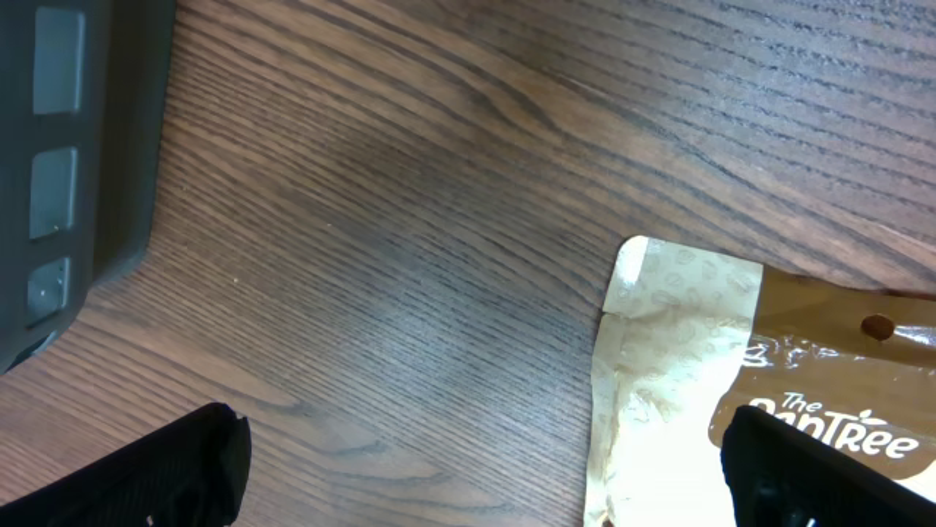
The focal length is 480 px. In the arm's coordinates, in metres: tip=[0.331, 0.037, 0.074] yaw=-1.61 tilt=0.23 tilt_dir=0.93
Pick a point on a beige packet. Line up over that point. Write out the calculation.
Beige packet: at (729, 334)
Going straight down, the gripper lands at: (512, 288)
Gap right in the image ≈ 0.069 m
Gap up in the image ≈ -0.003 m
Image right, in the arm's axes = (cos(yaw), sin(yaw)) = (cos(-1.61), sin(-1.61)) = (-0.039, -0.999)
Image up, in the arm's axes = (-sin(yaw), cos(yaw)) = (0.999, -0.039)
Move = gap right × image right + gap up × image up = 0.069 × (-0.039, -0.999) + (-0.003) × (0.999, -0.039) = (-0.006, -0.069) m
New position = tip + move = (0.331, 0.037) + (-0.006, -0.069) = (0.325, -0.032) m
Distance to move = √((-0.006)² + (-0.069)²) = 0.069 m
Lined up already (within 0.02 m)? 0.069 ≥ 0.02, so no
